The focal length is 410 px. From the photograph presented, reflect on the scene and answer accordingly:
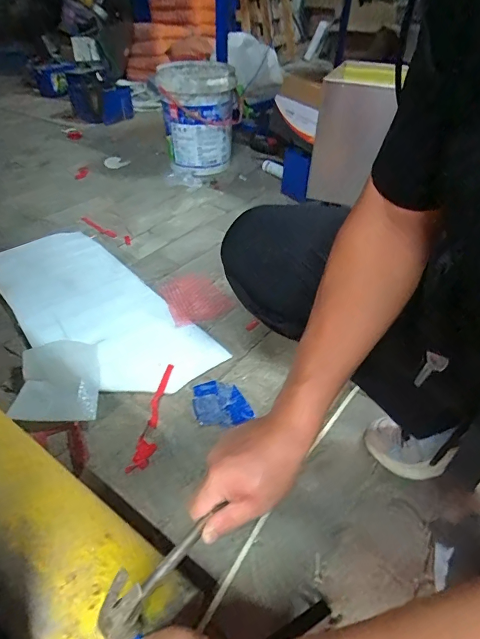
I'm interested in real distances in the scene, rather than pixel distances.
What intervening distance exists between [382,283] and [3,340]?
83.1 cm

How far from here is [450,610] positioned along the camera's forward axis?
0.670 feet

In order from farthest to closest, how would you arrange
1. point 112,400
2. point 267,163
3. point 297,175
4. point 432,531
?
point 267,163 → point 297,175 → point 112,400 → point 432,531

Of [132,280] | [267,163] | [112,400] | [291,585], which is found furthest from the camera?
[267,163]

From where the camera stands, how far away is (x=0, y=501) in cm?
48.7

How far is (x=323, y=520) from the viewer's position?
0.624m

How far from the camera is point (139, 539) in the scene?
1.560ft

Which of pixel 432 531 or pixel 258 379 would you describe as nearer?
pixel 432 531

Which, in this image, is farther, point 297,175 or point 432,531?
point 297,175

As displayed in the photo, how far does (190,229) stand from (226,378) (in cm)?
64.9

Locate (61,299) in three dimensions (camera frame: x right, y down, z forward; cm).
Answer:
(-44.4, -4.9, 101.0)

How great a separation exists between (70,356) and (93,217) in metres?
0.664

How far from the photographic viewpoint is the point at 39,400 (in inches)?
29.90

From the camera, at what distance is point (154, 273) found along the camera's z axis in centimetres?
110.7

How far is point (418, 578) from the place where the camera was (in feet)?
1.851

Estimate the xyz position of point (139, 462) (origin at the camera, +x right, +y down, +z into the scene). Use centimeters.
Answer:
(-17.1, 24.3, 68.9)

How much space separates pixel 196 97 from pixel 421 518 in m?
1.487

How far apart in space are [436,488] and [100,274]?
90.5 centimetres

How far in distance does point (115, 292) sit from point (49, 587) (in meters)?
0.721

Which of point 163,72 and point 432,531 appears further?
point 163,72

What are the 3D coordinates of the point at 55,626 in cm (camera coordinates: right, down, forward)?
(-18.2, 30.3, 40.0)

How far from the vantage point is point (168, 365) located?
850mm

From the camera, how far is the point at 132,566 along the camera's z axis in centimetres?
44.2
